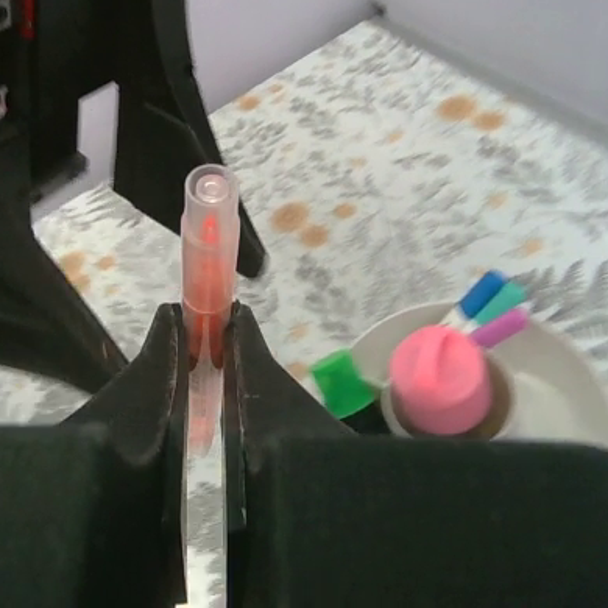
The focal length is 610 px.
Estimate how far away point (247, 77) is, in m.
0.834
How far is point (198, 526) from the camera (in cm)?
43.6
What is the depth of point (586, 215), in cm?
47.6
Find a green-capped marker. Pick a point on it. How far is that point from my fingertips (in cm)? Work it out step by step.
Where the fingertips would meet: at (210, 319), depth ~ 14.9 cm
Green-capped marker: at (512, 295), depth ~ 33.2 cm
Forward = object depth - fingertip depth = 33.2 - 14.9 = 18.3 cm
Right of the fingertips ~ 16.3 cm
Down from the fingertips ~ 1.1 cm
Distance = sqrt(forward**2 + right**2 + down**2) = sqrt(18.3**2 + 16.3**2 + 1.1**2) = 24.5 cm
